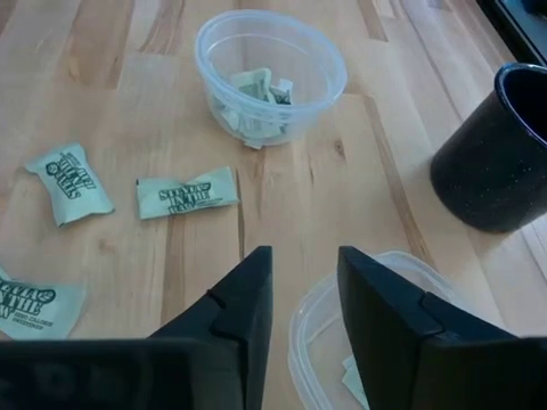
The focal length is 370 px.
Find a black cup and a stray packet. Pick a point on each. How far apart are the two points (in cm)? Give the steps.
Black cup: at (545, 124), depth ≈ 28.5 cm
Stray packet: at (168, 197), depth ≈ 23.0 cm
Offset in the image plane ≈ 28.1 cm
Depth offset = 28.5 − 23.0 = 5.5 cm
Straight-line distance = √(offset in the image plane² + depth offset²) = √(28.1² + 5.5²) = 28.6 cm
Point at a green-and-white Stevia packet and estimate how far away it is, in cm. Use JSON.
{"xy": [33, 311], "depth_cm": 18.0}
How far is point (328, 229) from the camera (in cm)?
25.1
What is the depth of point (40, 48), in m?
0.28
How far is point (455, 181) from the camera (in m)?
0.28
